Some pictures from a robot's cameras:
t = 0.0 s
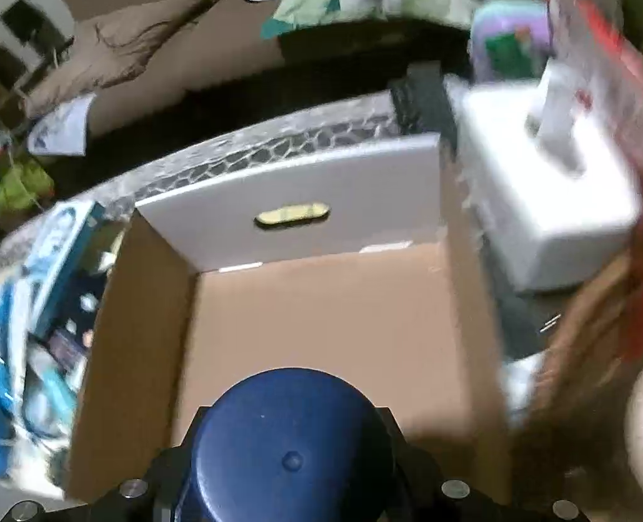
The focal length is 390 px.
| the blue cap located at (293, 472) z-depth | 7.4 cm. |
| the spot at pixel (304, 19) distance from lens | 69.2 cm. |
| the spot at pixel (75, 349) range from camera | 36.2 cm. |
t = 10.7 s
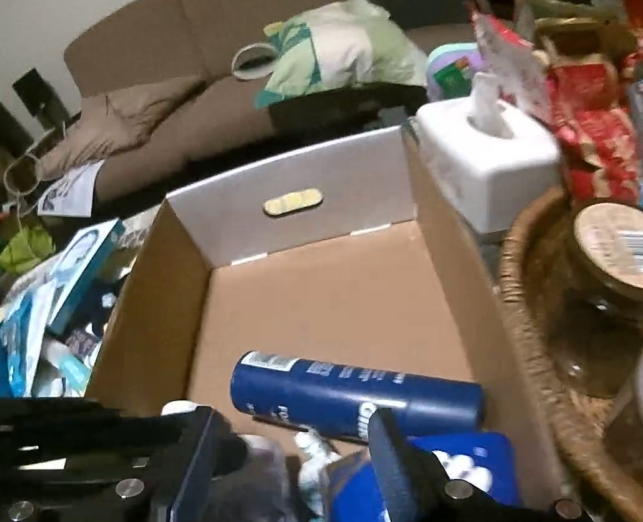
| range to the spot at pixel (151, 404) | 26.4 cm. |
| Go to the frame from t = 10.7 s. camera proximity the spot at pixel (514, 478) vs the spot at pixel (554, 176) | The spot at pixel (514, 478). |
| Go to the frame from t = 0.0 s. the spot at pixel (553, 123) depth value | 22.4 cm. |
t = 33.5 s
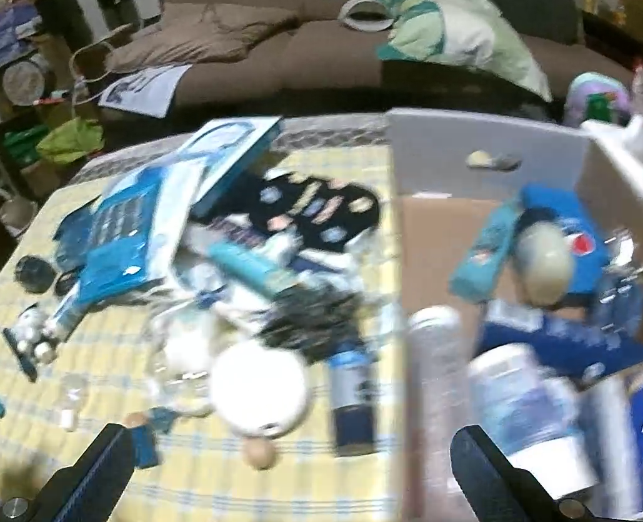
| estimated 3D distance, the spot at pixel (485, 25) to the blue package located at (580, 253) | 80.0 cm. |
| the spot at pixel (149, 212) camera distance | 38.5 cm. |
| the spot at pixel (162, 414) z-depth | 27.3 cm. |
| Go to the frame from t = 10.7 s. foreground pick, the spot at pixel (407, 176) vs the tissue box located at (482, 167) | The tissue box located at (482, 167). |
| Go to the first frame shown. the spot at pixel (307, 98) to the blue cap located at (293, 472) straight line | 94.9 cm. |
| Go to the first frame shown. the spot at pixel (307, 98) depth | 90.7 cm. |
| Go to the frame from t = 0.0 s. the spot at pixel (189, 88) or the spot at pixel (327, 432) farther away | The spot at pixel (189, 88). |
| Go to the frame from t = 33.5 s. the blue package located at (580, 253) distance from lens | 33.1 cm. |
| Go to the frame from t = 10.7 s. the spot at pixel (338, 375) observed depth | 23.6 cm. |
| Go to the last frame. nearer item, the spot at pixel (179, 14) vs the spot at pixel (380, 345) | The spot at pixel (380, 345). |
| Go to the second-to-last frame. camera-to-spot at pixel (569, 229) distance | 19.9 cm. |
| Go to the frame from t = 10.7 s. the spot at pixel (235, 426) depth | 27.9 cm. |
